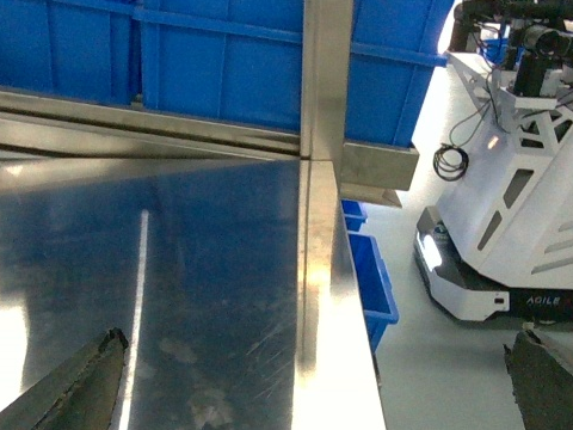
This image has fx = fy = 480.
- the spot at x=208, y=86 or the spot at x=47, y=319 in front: the spot at x=47, y=319
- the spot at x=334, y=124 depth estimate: 71 cm
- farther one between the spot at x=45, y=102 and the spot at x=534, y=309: the spot at x=534, y=309
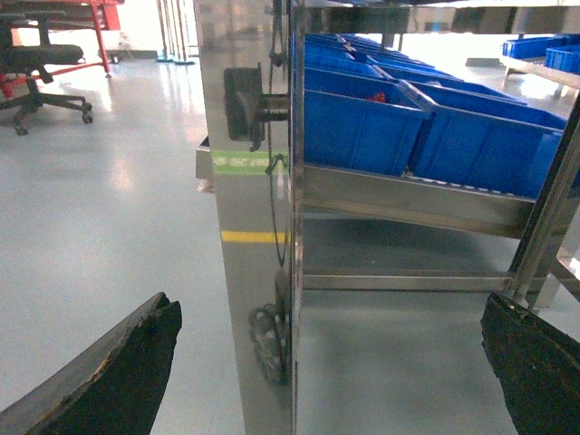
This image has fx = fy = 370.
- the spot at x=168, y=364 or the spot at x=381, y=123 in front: the spot at x=168, y=364
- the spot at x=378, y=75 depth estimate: 125 cm
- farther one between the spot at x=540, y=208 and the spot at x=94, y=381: the spot at x=540, y=208
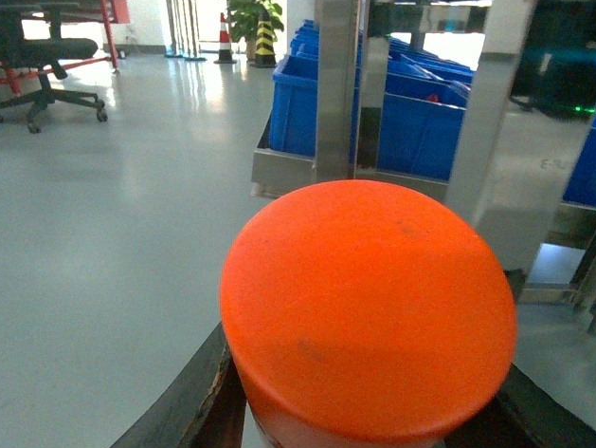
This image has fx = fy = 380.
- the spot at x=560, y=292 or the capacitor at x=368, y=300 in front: the capacitor at x=368, y=300
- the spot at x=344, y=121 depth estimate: 71 cm
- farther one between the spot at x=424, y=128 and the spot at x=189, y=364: the spot at x=424, y=128
